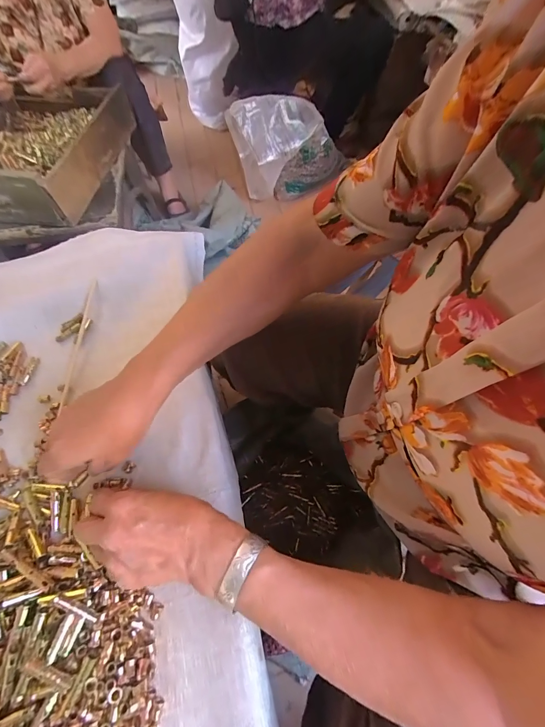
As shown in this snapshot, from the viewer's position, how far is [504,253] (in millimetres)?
181

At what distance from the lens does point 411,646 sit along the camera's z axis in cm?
18.8

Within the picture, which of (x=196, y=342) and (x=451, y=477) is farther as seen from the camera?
(x=196, y=342)

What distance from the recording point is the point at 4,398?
39.8 centimetres

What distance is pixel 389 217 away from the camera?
0.241 meters

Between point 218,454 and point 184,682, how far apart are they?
7.35 inches

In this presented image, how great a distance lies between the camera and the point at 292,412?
58.4 cm

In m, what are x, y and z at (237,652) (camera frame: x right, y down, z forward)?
(-0.030, 0.246, 0.267)

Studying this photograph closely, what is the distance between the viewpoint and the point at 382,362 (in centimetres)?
27.1

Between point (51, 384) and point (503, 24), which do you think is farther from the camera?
point (51, 384)

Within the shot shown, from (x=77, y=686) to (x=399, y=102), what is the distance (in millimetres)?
2193

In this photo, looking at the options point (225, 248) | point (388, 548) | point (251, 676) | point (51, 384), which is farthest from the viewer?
point (225, 248)

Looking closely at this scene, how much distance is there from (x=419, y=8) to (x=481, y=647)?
73.17 inches

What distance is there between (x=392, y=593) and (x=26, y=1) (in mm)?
1525

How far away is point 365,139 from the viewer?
1.686 metres

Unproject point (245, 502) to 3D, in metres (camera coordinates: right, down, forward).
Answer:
(-0.052, 0.269, 0.607)

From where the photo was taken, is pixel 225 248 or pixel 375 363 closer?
pixel 375 363

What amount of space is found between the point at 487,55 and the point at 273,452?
606mm

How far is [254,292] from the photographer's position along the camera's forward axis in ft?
0.954

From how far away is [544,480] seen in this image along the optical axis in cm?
16.5

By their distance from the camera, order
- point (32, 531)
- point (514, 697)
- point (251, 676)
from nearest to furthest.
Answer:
1. point (514, 697)
2. point (251, 676)
3. point (32, 531)

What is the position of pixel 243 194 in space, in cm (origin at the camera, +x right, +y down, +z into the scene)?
(-12.9, -76.7, 142.6)

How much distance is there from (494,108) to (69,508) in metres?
0.470
